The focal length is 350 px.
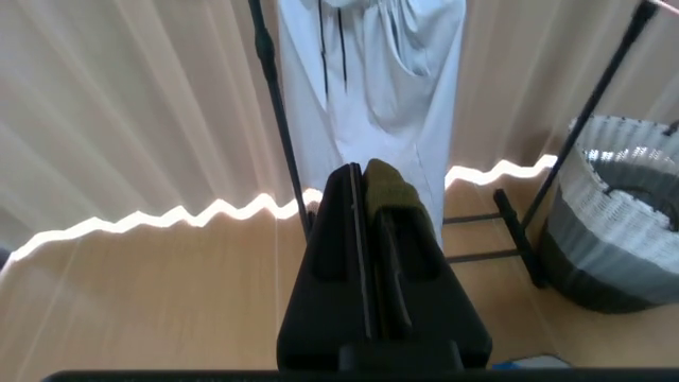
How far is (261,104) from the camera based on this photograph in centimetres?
99.8

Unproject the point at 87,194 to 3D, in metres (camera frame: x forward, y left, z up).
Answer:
(1.224, 0.877, -0.019)

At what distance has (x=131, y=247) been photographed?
1.316m

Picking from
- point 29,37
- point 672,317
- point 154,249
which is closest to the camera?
point 29,37

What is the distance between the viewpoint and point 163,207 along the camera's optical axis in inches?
52.05

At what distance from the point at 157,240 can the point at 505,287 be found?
1.254 metres

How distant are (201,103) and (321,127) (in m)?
0.364

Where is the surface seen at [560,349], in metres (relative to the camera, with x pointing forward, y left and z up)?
(0.982, -0.646, -0.460)

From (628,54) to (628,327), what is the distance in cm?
81.0

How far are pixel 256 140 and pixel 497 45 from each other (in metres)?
0.751

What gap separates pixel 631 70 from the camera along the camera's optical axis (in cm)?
107.9

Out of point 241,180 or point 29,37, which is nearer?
point 29,37

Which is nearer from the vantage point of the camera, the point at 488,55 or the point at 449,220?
the point at 488,55

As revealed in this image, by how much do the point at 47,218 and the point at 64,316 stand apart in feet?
1.265

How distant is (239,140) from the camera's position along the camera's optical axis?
1105 mm

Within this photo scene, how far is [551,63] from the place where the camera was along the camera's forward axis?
102.0cm

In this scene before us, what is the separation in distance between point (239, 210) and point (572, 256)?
44.42 inches

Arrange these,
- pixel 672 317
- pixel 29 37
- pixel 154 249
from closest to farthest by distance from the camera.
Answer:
pixel 29 37 < pixel 672 317 < pixel 154 249

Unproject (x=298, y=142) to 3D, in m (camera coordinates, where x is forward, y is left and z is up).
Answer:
(1.028, 0.108, 0.138)

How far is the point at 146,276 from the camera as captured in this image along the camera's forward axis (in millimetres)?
1238

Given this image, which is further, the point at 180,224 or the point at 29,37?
the point at 180,224

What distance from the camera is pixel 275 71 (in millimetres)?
662

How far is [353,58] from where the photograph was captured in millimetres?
637
